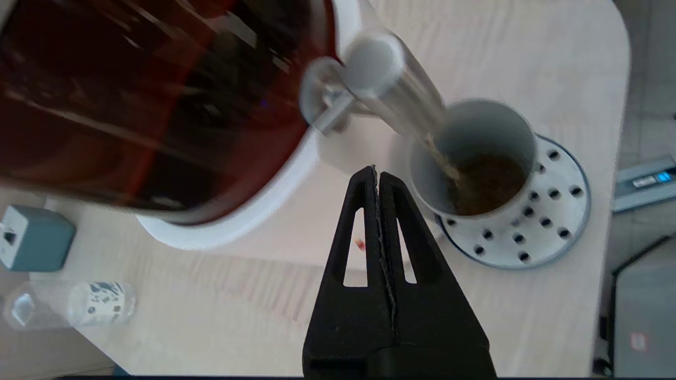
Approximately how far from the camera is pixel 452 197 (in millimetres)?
258

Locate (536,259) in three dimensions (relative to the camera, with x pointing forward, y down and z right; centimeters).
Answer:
(27.1, 5.4, 15.4)

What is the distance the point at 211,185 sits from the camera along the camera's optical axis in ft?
0.586

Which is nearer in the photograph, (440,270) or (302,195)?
(440,270)

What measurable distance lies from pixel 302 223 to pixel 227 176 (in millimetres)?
49

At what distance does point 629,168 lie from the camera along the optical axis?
844 mm

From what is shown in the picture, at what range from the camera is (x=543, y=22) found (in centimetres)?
36.3

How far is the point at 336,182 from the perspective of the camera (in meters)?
0.193

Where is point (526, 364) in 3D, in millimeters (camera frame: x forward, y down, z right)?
(297, 149, 162)

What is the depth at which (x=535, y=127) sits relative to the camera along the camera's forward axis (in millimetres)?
342

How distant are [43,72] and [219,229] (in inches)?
3.99

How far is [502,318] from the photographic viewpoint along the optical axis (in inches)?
12.43

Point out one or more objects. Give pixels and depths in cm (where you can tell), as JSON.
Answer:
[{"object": "tap", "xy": [385, 92], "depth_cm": 13.2}, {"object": "clear labelled bottle", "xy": [96, 303]}, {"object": "cup", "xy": [481, 131], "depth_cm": 24.3}, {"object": "teal box", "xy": [32, 239], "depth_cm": 75.2}]

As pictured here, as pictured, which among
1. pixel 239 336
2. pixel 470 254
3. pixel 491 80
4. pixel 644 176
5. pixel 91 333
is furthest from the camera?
pixel 644 176

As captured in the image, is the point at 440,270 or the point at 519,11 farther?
the point at 519,11

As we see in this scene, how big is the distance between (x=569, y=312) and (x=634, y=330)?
1.705ft

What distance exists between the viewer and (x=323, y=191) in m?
0.191

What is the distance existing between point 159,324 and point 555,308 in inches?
21.96
